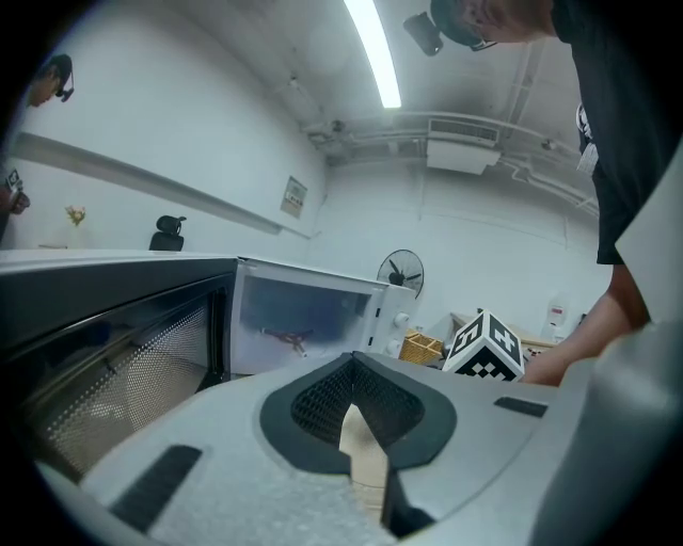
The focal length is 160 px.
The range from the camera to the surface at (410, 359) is 0.5 m.
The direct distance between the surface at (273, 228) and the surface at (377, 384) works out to 2.6 m.
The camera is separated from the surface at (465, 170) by 1.9 m.
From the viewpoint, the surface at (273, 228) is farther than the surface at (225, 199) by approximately 0.8 m.
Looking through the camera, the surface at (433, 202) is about 2.2 m away.
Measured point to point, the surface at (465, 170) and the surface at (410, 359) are 2.8 m apart.
